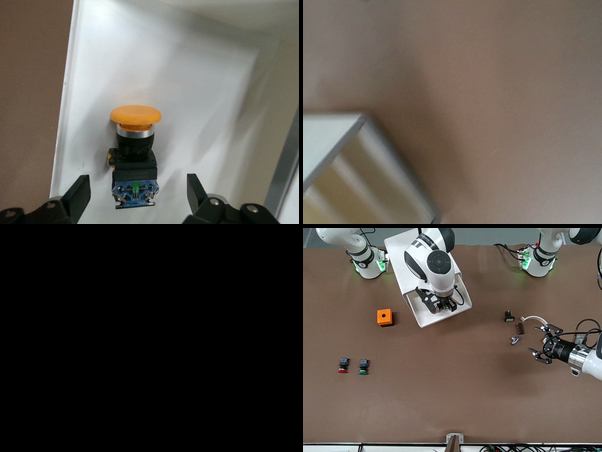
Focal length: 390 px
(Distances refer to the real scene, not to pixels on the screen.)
Operator: How far are the spot at (336,154) and the spot at (330,80) from each other?
Robot: 5.2 in.
Operator: Which one is closer to the lens, the spot at (330,80) or the spot at (559,61), in this image?
Robot: The spot at (559,61).
Operator: So how far away from us is the spot at (314,221) in this picture?
Robot: 22.4 in.
Operator: Under 55 in from the camera, the spot at (333,182)? True or false?
Robot: True.
Operator: Could you estimate how far the spot at (441,211) is from the camera?
Robot: 29.2 in.
Operator: What's the distance to the spot at (336,154) from the camera position?
Robot: 22.8 in.
